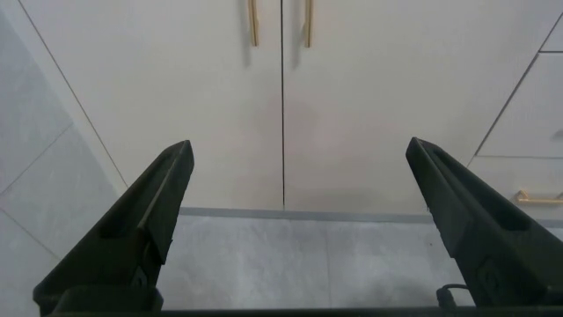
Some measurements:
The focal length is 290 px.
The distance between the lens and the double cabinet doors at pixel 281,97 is 49.8 centimeters.
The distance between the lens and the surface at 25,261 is 49.6 centimeters.
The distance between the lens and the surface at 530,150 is 55.2 centimeters.
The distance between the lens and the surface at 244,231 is 83.5 centimeters.
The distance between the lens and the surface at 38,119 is 49.2 centimeters.
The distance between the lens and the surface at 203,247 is 79.9 centimeters.
